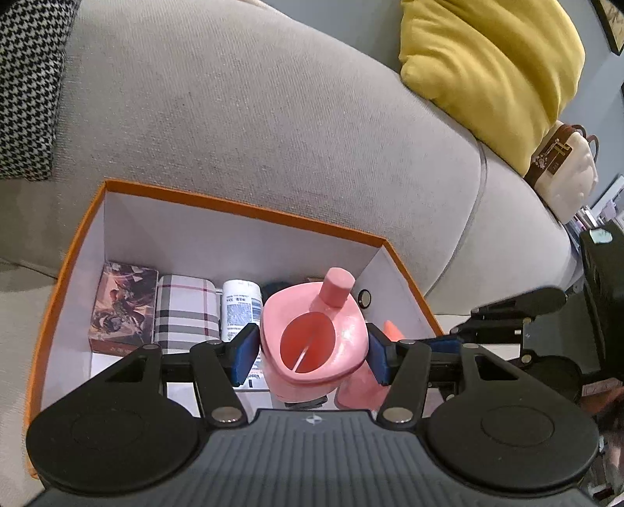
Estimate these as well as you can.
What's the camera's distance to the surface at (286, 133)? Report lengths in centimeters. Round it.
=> 26 cm
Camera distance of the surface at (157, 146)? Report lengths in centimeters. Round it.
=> 22 cm
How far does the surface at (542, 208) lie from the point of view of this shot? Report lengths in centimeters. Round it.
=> 56 cm
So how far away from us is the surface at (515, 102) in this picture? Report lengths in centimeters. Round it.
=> 33 cm
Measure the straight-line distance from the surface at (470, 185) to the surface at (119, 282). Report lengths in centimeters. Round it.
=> 47 cm
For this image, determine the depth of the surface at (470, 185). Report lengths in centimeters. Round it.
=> 39 cm
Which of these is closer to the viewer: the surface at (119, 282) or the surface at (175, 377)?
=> the surface at (175, 377)
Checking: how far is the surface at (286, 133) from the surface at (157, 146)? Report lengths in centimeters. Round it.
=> 12 cm
